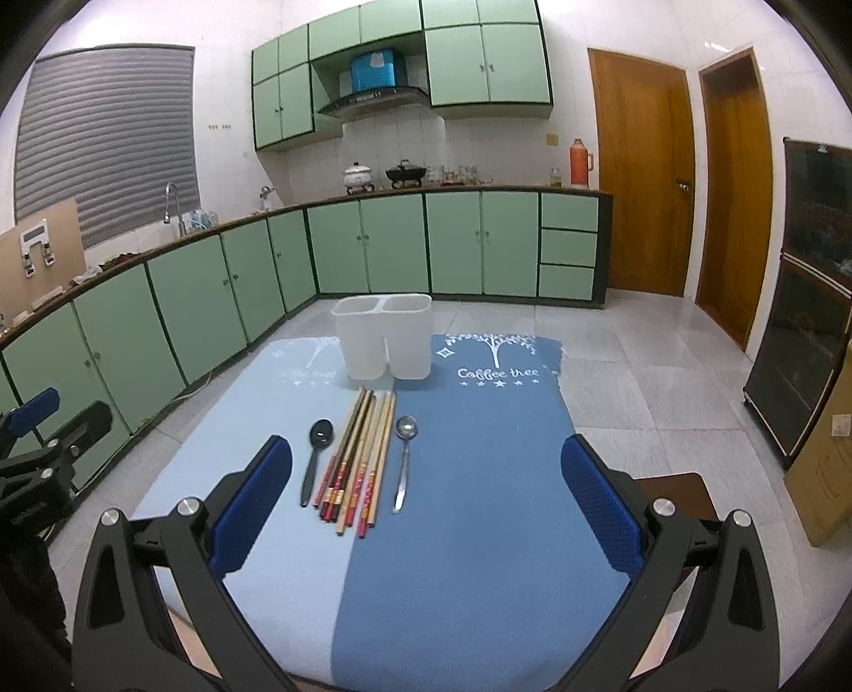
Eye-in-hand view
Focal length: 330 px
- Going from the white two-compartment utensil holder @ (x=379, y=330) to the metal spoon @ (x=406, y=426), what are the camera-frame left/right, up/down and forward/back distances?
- Right: 0.045 m, then down: 0.131 m, then back: 0.071 m.
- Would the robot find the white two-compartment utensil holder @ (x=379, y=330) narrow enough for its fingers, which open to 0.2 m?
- Yes.
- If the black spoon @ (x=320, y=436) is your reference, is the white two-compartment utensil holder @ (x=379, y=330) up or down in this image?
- Up.
